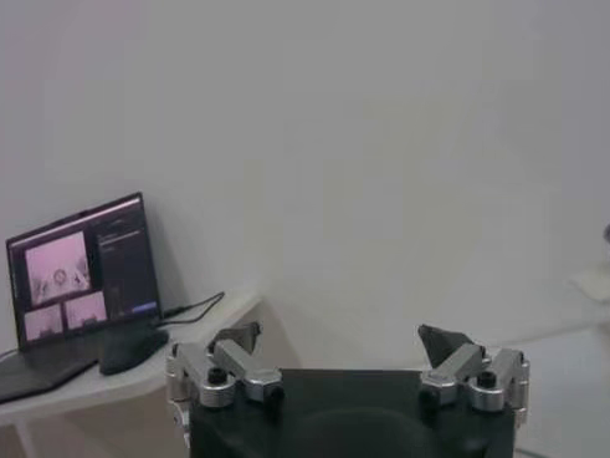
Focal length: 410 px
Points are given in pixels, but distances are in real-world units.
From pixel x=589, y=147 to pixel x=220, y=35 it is 0.669 meters.
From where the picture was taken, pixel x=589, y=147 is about 0.620 meters away.
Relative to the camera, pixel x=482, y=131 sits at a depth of 0.663 meters.
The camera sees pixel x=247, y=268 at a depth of 0.810 meters.
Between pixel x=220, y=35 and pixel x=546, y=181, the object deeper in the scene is pixel x=220, y=35.
